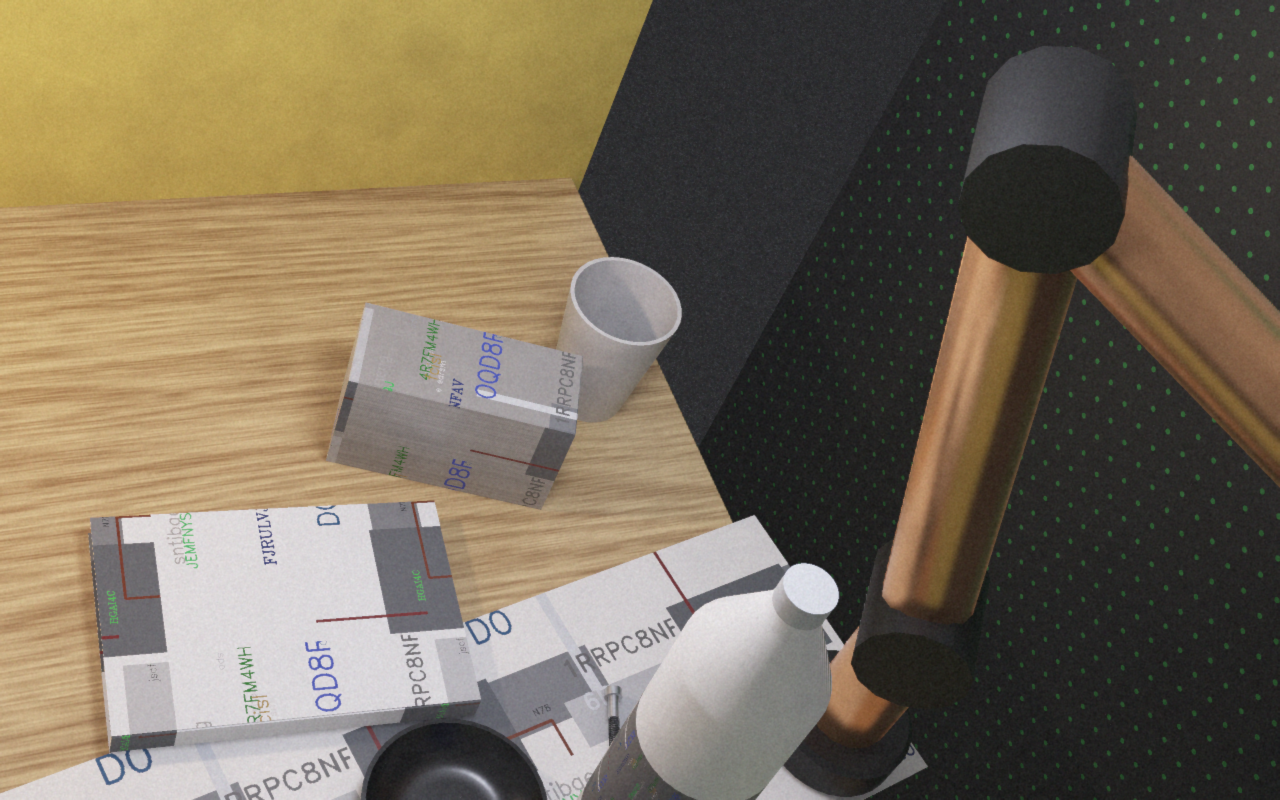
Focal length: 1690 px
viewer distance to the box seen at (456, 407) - 45.1 inches
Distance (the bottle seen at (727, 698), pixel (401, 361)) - 15.3 inches
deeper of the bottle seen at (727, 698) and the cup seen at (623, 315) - The cup
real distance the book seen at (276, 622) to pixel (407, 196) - 17.1 inches
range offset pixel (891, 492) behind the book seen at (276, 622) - 21.8 inches
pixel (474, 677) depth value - 43.5 inches
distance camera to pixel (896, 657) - 40.9 inches
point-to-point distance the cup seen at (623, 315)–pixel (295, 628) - 14.2 inches
